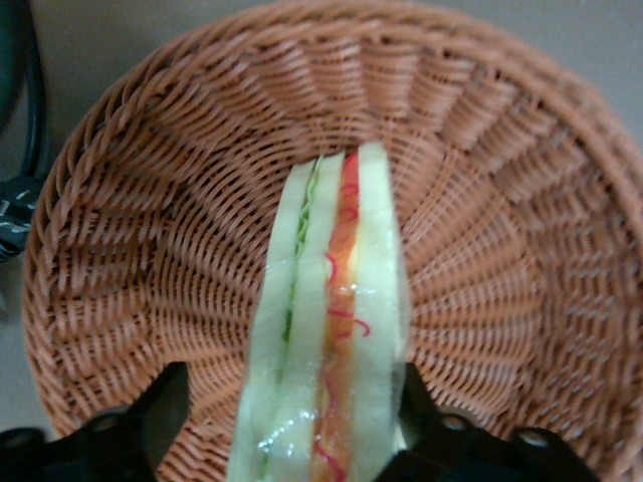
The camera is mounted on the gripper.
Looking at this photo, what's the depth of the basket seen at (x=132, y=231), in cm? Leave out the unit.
20.1
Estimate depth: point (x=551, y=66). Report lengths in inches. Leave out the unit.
5.6
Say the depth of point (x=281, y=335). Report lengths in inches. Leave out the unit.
5.5
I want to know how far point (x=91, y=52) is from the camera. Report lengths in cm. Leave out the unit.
20.7
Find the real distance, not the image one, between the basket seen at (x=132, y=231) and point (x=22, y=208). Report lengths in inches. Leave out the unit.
2.2
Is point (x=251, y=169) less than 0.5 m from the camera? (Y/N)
Y
